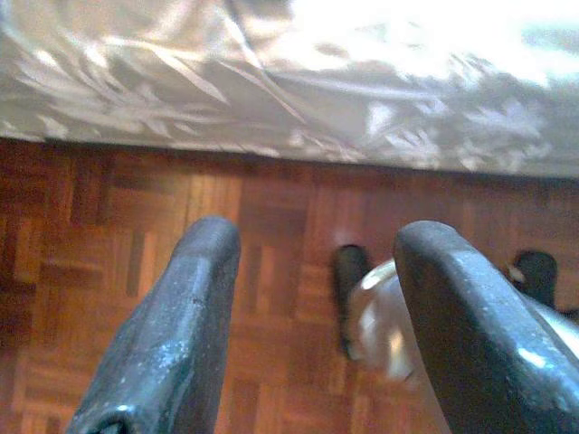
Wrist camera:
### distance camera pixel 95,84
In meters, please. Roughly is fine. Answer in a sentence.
The camera is separated from pixel 95,84 by 0.31 meters.

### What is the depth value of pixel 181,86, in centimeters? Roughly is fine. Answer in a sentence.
The range from the camera to pixel 181,86 is 31 centimeters.

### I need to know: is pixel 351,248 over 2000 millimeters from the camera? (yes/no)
no

